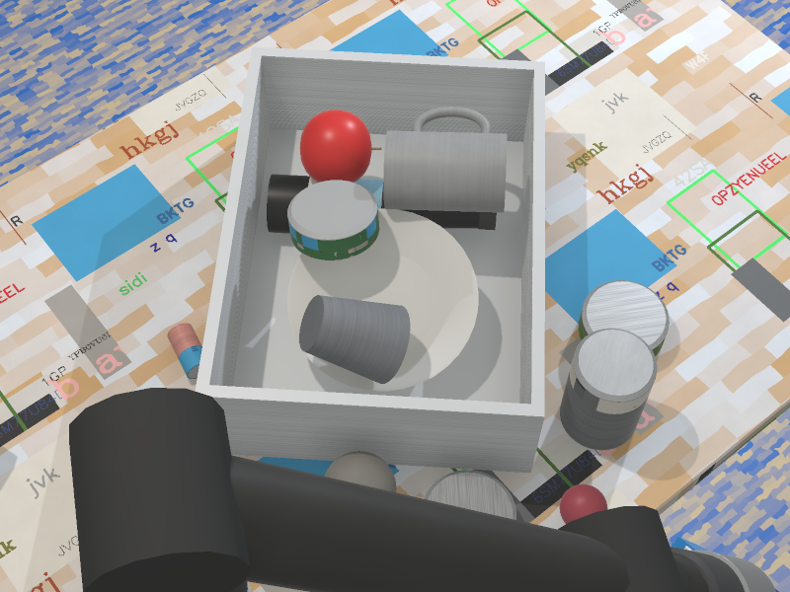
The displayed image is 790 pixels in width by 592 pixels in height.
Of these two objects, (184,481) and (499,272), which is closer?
(184,481)

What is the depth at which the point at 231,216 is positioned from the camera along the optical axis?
3.829ft

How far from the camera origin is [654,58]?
4.692 feet

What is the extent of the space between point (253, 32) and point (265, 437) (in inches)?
66.60

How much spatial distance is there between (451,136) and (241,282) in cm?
25.0

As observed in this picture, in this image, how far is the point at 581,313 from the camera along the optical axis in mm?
1226

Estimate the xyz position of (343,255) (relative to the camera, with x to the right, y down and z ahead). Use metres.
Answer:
(-0.048, -0.038, 1.156)

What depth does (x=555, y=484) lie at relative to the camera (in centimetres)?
115.7

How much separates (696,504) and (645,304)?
994 millimetres

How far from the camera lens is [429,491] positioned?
44.02 inches

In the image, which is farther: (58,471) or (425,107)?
(425,107)

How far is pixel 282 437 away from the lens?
1.13 m

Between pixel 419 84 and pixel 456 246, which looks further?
pixel 419 84

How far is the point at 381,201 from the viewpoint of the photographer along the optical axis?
124.9 centimetres

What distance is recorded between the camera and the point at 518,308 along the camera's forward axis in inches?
49.32

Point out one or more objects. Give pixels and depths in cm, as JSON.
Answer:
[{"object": "can", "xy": [626, 312], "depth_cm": 121.4}, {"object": "mug", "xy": [445, 167], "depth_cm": 116.7}]

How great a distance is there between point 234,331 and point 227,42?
1.57 metres

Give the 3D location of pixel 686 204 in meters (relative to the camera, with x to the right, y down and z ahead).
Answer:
(0.310, -0.097, 1.324)
